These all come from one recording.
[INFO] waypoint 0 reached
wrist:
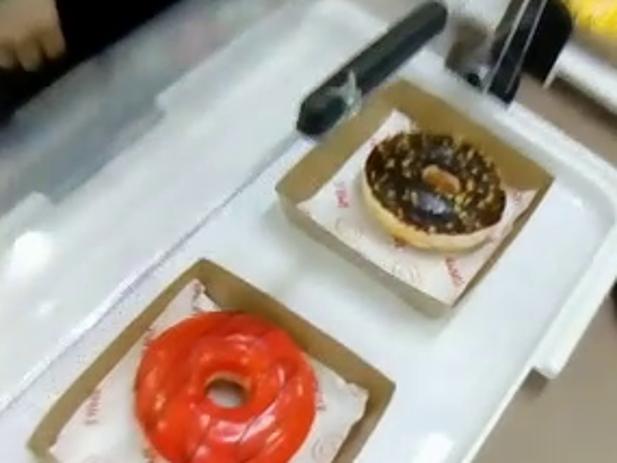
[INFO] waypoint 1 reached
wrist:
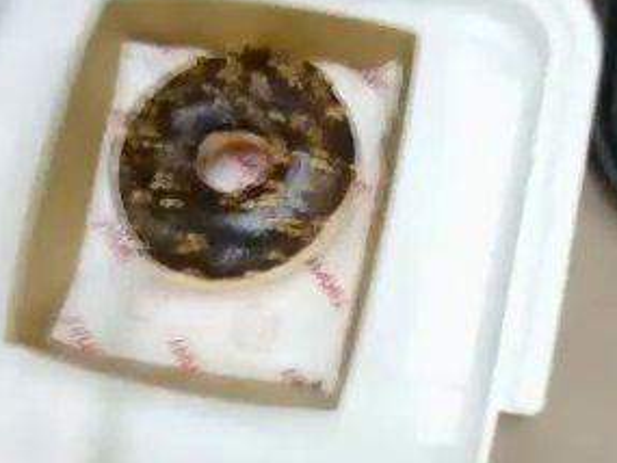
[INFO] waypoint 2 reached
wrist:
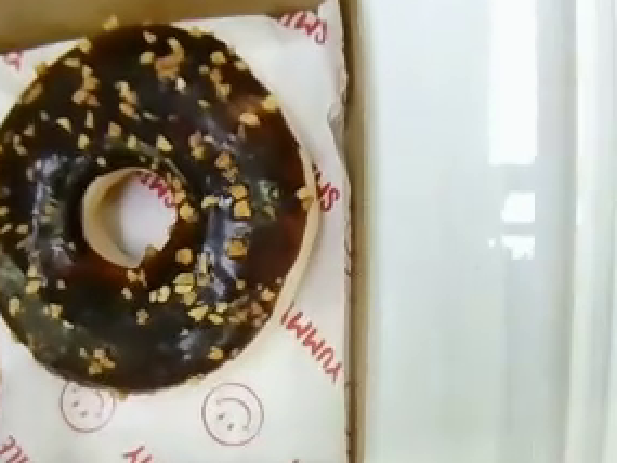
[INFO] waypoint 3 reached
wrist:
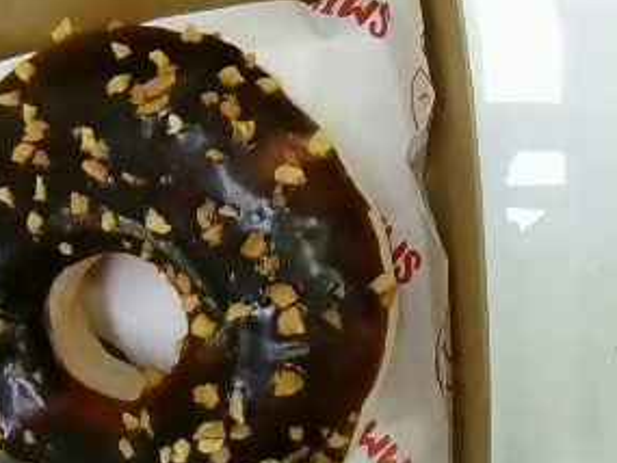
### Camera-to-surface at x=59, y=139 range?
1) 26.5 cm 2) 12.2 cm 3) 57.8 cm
2) 12.2 cm

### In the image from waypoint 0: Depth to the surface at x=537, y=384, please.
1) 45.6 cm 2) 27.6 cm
1) 45.6 cm

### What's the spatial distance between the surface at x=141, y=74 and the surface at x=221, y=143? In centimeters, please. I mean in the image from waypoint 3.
1.8 cm

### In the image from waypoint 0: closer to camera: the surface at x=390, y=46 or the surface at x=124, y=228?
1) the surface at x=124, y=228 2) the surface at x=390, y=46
2) the surface at x=390, y=46

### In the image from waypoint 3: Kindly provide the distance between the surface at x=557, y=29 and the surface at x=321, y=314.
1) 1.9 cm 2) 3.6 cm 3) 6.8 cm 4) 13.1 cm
3) 6.8 cm

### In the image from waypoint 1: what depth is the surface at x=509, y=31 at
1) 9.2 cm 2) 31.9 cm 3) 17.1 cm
2) 31.9 cm

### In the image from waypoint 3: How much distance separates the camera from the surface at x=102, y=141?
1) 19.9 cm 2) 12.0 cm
2) 12.0 cm

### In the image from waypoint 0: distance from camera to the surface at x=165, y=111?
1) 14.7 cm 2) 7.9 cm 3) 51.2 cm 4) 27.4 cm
3) 51.2 cm

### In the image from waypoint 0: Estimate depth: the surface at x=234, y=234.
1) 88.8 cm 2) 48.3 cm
2) 48.3 cm

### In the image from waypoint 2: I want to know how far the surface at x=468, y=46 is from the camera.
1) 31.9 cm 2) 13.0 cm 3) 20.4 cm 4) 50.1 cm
3) 20.4 cm

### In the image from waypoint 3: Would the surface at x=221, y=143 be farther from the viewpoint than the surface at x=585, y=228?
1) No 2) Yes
1) No

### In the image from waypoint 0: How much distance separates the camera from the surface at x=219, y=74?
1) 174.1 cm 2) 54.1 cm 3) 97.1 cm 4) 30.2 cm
2) 54.1 cm

